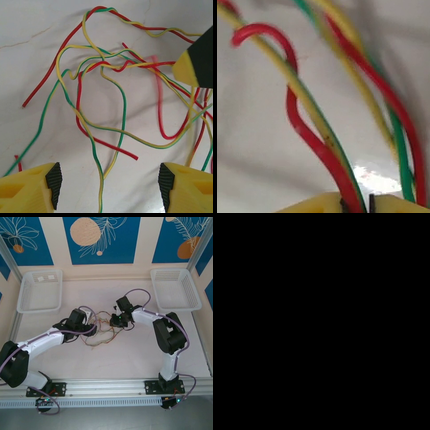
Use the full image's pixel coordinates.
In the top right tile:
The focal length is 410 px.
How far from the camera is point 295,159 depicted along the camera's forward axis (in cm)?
14.1

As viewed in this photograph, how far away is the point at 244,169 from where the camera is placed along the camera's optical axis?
0.158 metres

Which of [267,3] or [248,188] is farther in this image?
[248,188]

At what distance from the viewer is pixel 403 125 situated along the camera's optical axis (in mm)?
111

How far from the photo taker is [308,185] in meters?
0.141

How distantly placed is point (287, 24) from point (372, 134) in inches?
1.68

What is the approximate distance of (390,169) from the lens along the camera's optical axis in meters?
0.121

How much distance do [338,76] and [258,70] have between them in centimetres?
3.2

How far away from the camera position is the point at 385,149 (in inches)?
4.72

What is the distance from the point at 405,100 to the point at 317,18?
0.035m

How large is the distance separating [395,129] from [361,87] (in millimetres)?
15

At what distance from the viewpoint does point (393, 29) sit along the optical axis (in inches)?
4.23

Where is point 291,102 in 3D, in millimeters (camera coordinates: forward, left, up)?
(128, 10, 1)

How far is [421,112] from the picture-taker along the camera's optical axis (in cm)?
11.0

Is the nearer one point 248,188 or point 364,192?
point 364,192

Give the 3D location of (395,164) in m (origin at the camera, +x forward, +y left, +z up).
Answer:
(0.119, -0.021, -0.017)

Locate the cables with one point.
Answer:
[221, 14]
